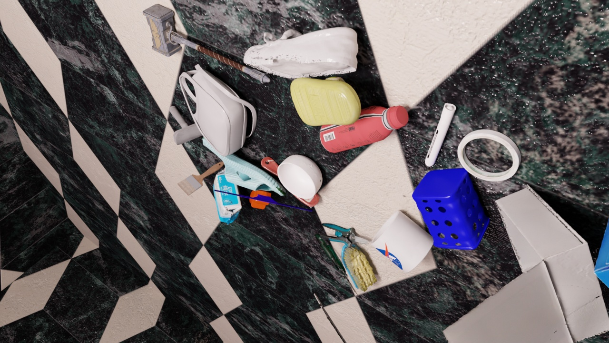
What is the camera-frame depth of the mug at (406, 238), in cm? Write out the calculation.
Edge pixels: (382, 225), (423, 258)
Physical size across the view ≈ 10.9 cm
Apparent size = √((423 − 382)² + (258 − 225)²) = 53 px
Focal length ≈ 440 px
Distance = focal length × physical size ÷ apparent size = 440 × 10.9 ÷ 53 = 90.5 cm
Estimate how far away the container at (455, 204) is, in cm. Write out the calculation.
Edge pixels: (434, 170), (469, 250)
Physical size across the view ≈ 15.1 cm
Apparent size = √((469 − 434)² + (250 − 170)²) = 87 px
Distance = focal length × physical size ÷ apparent size = 440 × 15.1 ÷ 87 = 76.4 cm
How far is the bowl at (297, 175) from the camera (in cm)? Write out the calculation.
Edge pixels: (282, 161), (317, 192)
Physical size across the view ≈ 10.5 cm
Apparent size = √((317 − 282)² + (192 − 161)²) = 47 px
Distance = focal length × physical size ÷ apparent size = 440 × 10.5 ÷ 47 = 98.3 cm
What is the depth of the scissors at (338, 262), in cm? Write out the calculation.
Edge pixels: (317, 233), (358, 288)
Physical size across the view ≈ 17.9 cm
Apparent size = √((358 − 317)² + (288 − 233)²) = 69 px
Distance = focal length × physical size ÷ apparent size = 440 × 17.9 ÷ 69 = 114.1 cm
